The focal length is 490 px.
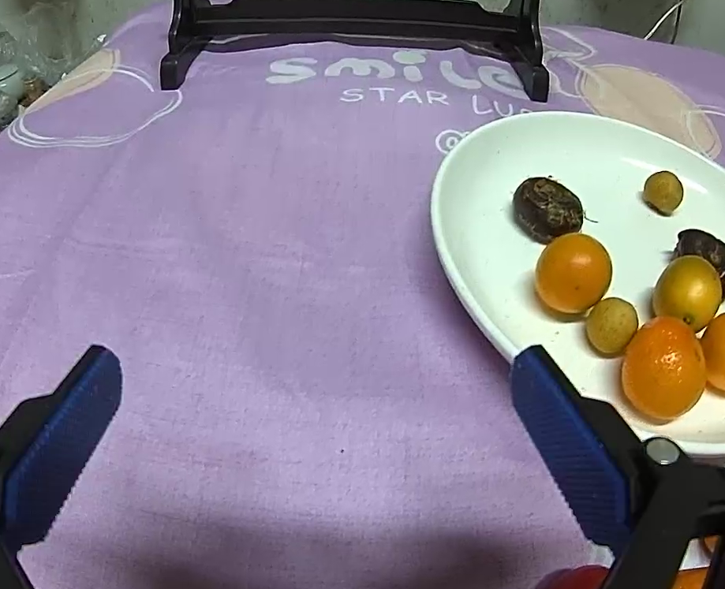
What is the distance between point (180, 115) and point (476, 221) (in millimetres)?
234

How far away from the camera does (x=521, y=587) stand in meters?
0.15

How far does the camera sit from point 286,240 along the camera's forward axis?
0.25 m

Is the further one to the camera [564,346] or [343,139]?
[343,139]

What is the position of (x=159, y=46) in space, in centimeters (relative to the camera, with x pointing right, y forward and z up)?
(-21.2, 42.7, 25.6)

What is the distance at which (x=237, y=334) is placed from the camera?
21.1cm

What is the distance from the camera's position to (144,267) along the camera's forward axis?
0.23 m

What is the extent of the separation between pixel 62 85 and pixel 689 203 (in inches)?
20.86

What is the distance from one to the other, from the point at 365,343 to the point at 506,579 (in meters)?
0.12

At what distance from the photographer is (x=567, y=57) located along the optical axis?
1.462 feet

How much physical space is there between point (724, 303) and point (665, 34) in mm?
1076

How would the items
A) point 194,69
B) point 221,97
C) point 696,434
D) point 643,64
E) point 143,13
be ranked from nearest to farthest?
1. point 696,434
2. point 221,97
3. point 194,69
4. point 643,64
5. point 143,13

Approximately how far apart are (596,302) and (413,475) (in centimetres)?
11.2

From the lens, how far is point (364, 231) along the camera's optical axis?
0.860 ft

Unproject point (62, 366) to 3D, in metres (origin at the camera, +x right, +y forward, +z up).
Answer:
(-0.131, 0.186, -0.037)

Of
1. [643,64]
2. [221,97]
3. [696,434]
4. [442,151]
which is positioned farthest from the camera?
[643,64]

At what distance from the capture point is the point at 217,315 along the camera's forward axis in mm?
217

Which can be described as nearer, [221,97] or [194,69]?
[221,97]

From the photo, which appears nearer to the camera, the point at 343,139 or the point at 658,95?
the point at 343,139

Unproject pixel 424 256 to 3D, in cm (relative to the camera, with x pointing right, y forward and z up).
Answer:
(3.3, 25.3, 1.9)

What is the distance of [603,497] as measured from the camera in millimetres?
75

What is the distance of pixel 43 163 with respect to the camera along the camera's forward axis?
0.898 feet

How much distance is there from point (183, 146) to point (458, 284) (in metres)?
0.22
